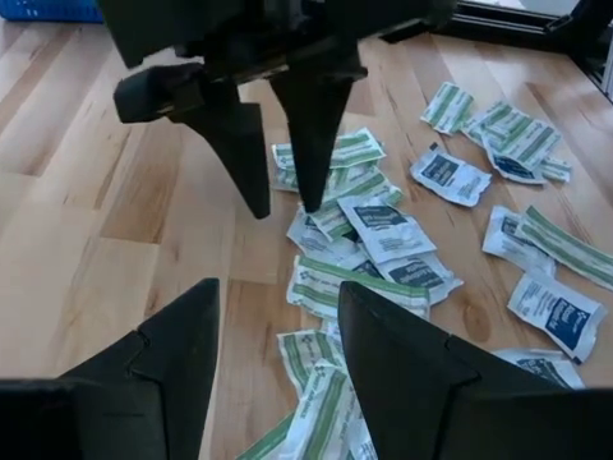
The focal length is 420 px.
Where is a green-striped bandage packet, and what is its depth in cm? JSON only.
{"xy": [445, 114], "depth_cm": 39.4}
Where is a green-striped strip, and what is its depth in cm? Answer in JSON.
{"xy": [272, 440], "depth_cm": 19.3}
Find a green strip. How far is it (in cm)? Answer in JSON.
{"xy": [539, 219], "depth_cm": 30.8}
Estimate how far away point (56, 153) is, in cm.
29.9
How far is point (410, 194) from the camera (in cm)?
31.7
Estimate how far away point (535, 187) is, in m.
0.34
